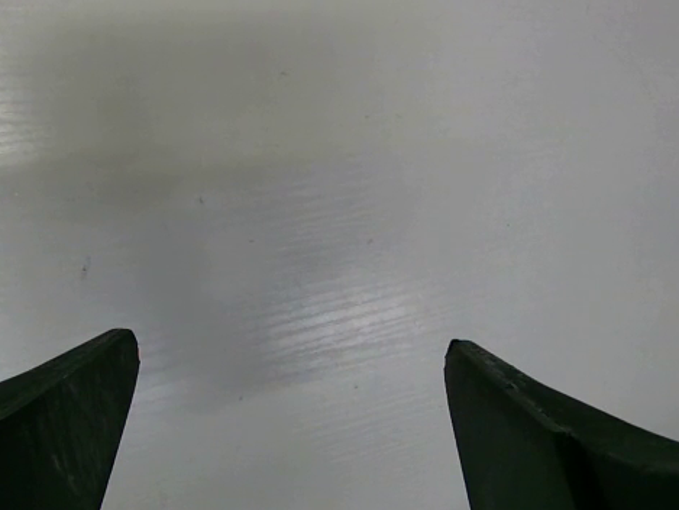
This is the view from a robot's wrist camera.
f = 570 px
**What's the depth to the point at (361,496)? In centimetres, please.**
About 29.0 centimetres

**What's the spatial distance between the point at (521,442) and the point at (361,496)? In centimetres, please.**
About 21.6 centimetres

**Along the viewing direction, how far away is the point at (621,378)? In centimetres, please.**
About 36.0 centimetres

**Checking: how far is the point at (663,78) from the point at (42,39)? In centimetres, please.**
About 30.0 centimetres

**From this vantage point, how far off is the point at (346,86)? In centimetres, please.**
About 23.5 centimetres

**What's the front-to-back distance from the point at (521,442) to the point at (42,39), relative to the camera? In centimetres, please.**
About 8.8 centimetres

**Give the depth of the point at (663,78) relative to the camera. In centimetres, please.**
About 31.4 centimetres

